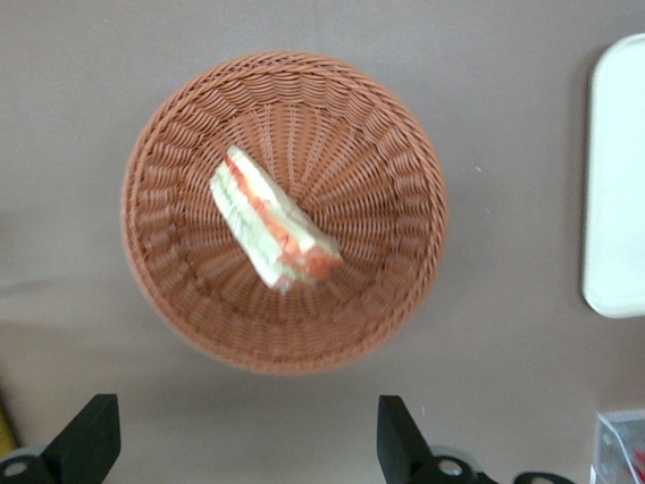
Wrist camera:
The remaining forward travel before the fingers are even with the basket at (345, 149) is 28 centimetres.
The arm's lateral step to align the jaws with the basket at (345, 149) is 7 centimetres to the right.
The up/down move of the end effector in its own frame that lines it up with the basket at (345, 149) is 11 centimetres up.
